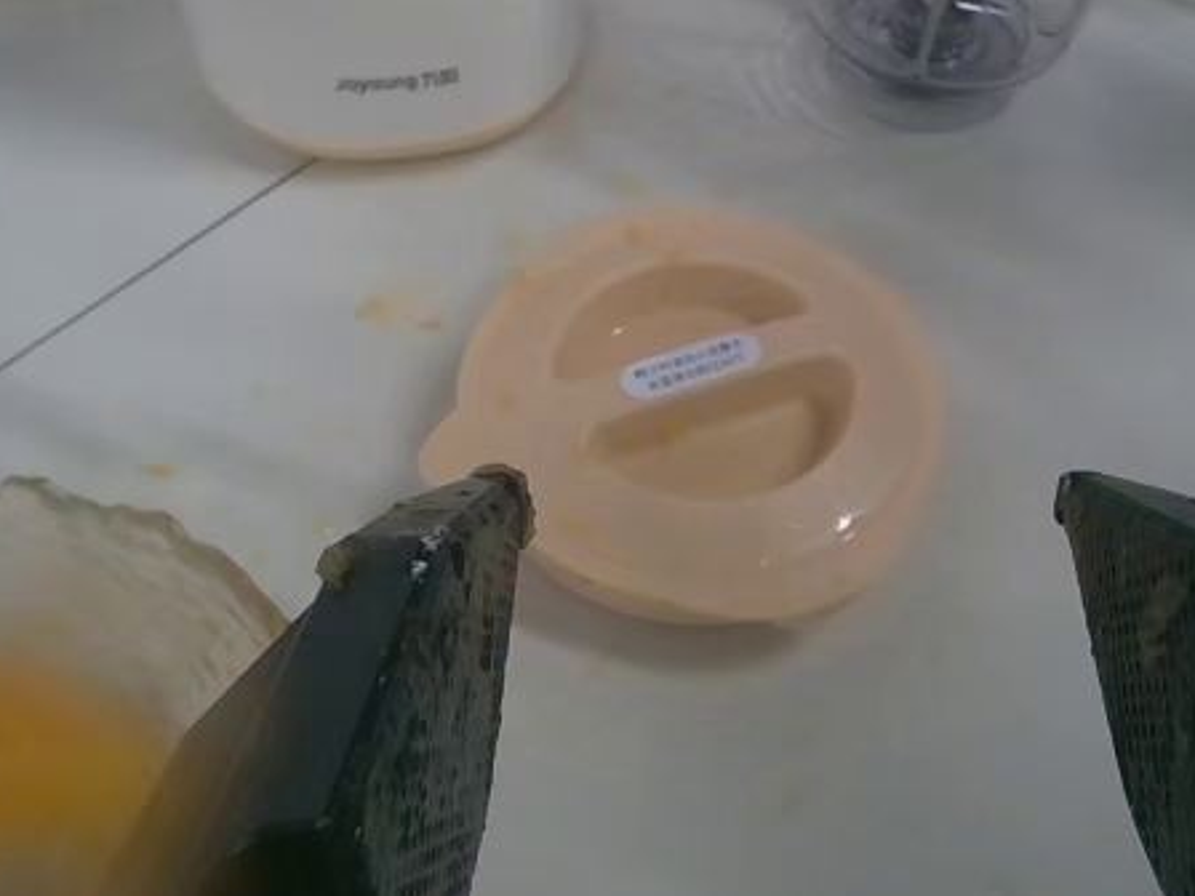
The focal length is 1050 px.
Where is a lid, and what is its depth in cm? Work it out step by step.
Position in the image: (716, 406)
Edge pixels: (482, 322), (921, 516)
Apparent size = sqrt((921 - 482)**2 + (516 - 322)**2) = 480 px
Actual size ~ 13.2 cm
Distance = focal length * actual size / apparent size = 1050 * 13.2 / 480 = 28.9 cm
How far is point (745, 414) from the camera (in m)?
0.28
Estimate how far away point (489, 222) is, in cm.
35.2
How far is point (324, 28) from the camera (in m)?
0.32
